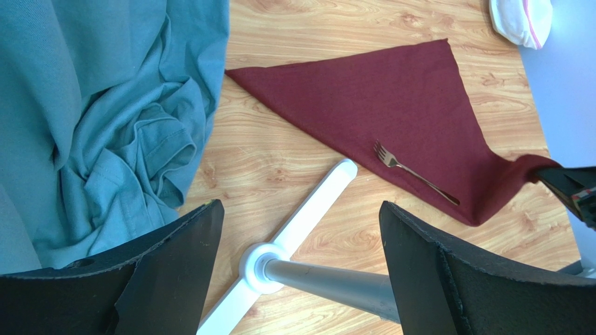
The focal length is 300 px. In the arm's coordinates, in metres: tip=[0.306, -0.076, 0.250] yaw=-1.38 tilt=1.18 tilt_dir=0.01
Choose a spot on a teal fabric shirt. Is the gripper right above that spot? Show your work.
Teal fabric shirt: at (112, 62)
Spot straight below the gripper: (220, 233)
Gap right in the picture ~ -0.122 m
Gap up in the picture ~ 0.140 m
Picture right, in the arm's axes = (cos(yaw), sin(yaw)) = (cos(-1.38), sin(-1.38)) = (0.190, -0.982)
Picture up, in the arm's axes = (-sin(yaw), cos(yaw)) = (0.982, 0.190)
Move = gap right * picture right + gap up * picture up = -0.122 * (0.190, -0.982) + 0.140 * (0.982, 0.190) = (0.114, 0.146) m
New position = tip + move = (0.306, -0.076) + (0.114, 0.146) = (0.420, 0.070) m
Distance to move = sqrt(0.114**2 + 0.146**2) = 0.185 m
Lined up (within 0.02 m)? 0.185 >= 0.02, so no
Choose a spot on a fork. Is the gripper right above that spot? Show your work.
Fork: at (385, 156)
Spot straight below the gripper: (220, 233)
Gap right in the picture ~ 0.252 m
Gap up in the picture ~ 0.132 m
Picture right, in the arm's axes = (cos(yaw), sin(yaw)) = (cos(-1.38), sin(-1.38)) = (0.190, -0.982)
Picture up, in the arm's axes = (-sin(yaw), cos(yaw)) = (0.982, 0.190)
Move = gap right * picture right + gap up * picture up = 0.252 * (0.190, -0.982) + 0.132 * (0.982, 0.190) = (0.178, -0.222) m
New position = tip + move = (0.306, -0.076) + (0.178, -0.222) = (0.484, -0.298) m
Distance to move = sqrt(0.178**2 + (-0.222)**2) = 0.285 m
Lined up (within 0.02 m)? 0.285 >= 0.02, so no
